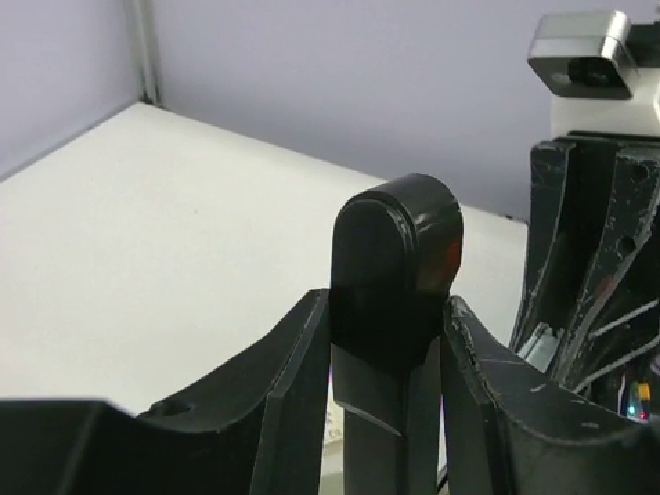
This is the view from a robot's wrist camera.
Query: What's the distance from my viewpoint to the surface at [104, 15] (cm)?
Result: 83.5 centimeters.
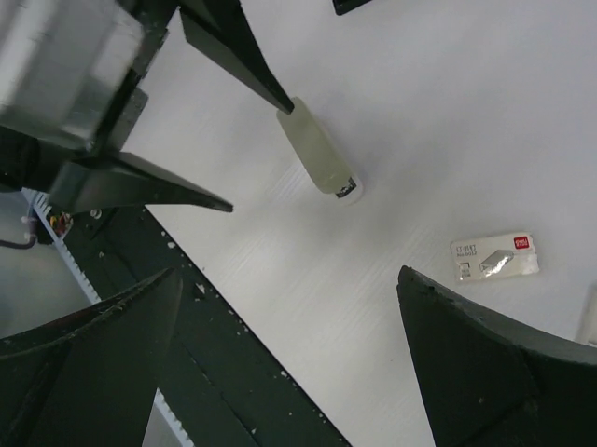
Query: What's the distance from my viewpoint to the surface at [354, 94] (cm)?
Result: 34.1 centimeters.
